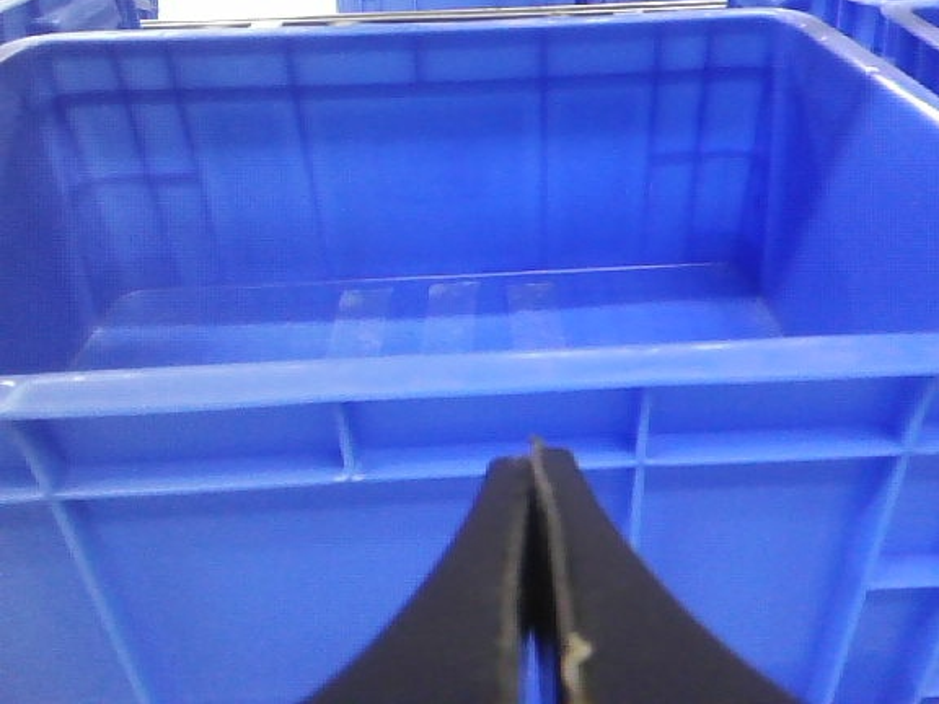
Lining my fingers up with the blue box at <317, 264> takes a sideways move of 12 cm left.
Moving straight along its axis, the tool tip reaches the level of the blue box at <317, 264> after 37 cm.
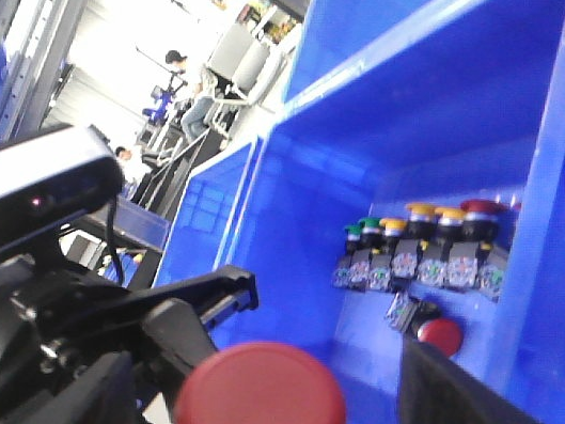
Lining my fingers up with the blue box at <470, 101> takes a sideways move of 16 cm right.
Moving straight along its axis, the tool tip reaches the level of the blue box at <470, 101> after 31 cm.
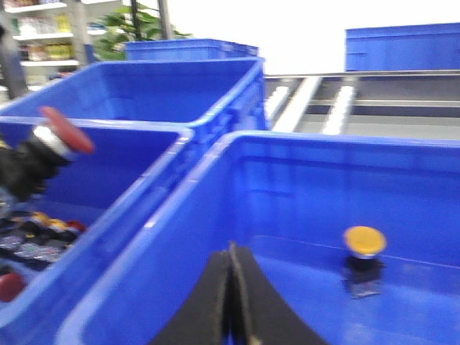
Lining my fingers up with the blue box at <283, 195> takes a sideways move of 7 cm right.
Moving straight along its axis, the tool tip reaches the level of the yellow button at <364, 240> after 24 cm.
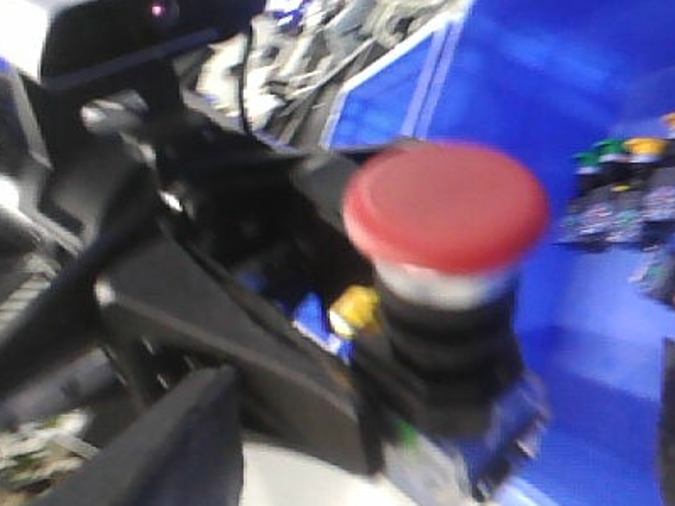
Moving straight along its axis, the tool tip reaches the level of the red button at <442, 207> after 4 cm.
